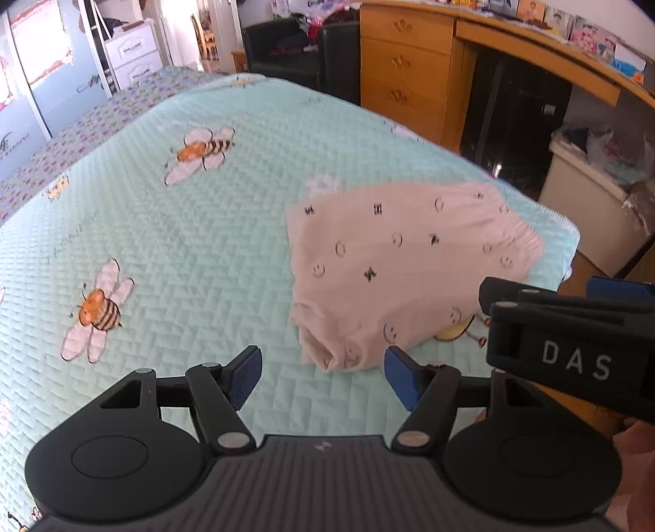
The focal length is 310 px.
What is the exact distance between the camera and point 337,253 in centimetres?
30.8

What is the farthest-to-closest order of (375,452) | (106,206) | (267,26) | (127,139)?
(267,26), (127,139), (106,206), (375,452)

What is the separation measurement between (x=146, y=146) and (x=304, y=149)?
14.14 inches

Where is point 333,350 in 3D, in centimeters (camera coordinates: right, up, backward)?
(0.9, -6.0, -24.6)

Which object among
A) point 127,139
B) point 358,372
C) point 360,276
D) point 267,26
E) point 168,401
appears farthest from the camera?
point 267,26

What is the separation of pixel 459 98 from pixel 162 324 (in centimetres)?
116.9

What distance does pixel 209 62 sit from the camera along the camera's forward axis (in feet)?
9.79

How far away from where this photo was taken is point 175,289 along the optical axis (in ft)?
0.98

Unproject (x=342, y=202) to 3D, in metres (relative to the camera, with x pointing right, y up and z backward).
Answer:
(0.024, 0.088, -0.352)

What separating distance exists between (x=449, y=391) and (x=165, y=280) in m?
0.31

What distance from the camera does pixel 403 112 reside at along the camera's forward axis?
3.488 ft

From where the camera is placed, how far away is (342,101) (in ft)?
1.74

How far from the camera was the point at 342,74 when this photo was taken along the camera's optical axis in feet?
3.45

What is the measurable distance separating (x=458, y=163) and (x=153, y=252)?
45.0 cm

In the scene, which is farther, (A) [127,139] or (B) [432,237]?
(A) [127,139]

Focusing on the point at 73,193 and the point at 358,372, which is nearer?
the point at 358,372

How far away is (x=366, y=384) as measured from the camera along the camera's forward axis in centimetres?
23.4

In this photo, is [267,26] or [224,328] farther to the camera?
[267,26]

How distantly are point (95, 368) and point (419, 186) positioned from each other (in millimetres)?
425

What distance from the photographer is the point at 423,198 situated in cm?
33.4

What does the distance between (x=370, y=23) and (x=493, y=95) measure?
53.2 cm

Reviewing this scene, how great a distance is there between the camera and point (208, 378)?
90 millimetres

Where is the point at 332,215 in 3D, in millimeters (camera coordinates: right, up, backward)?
(11, 69, -341)
